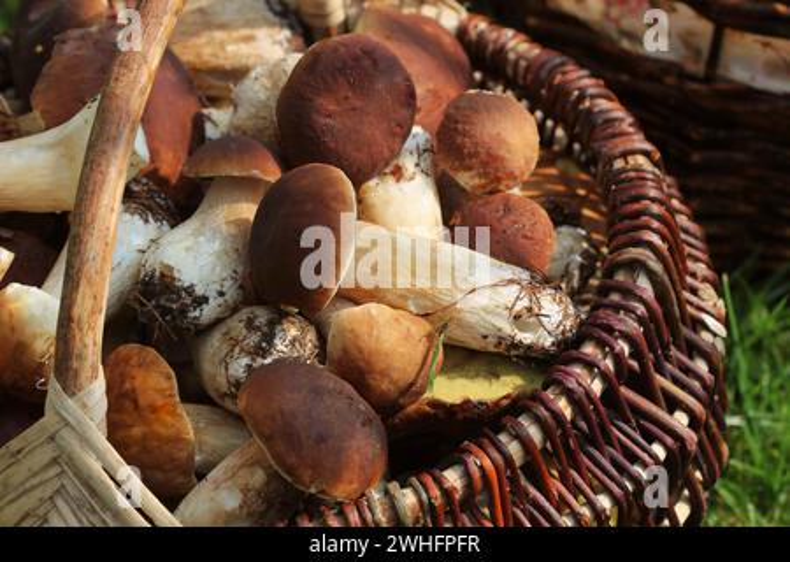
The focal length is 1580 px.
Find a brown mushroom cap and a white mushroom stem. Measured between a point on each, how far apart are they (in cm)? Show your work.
Brown mushroom cap: pixel (90, 79), depth ≈ 78.5 cm
White mushroom stem: pixel (460, 292), depth ≈ 73.8 cm
Gap across the image ≈ 21.0 cm
Depth gap = 78.5 - 73.8 = 4.7 cm
Straight-line distance = sqrt(gap across the image^2 + depth gap^2) = sqrt(21.0^2 + 4.7^2) = 21.5 cm
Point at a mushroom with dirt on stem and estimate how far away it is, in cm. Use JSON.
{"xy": [397, 269], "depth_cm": 73.9}
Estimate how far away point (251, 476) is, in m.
0.68
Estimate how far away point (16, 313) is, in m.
0.69
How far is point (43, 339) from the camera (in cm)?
69.2
